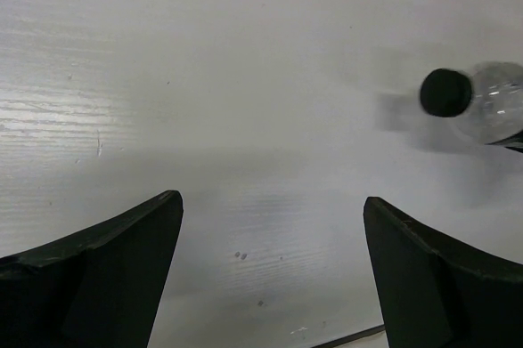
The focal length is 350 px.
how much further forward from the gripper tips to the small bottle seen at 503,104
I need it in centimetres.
9.9 centimetres.

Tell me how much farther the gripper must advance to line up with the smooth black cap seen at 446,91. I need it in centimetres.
10.6 centimetres.

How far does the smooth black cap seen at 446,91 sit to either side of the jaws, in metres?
Right by 0.114 metres.

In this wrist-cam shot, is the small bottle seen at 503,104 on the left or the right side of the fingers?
Right.

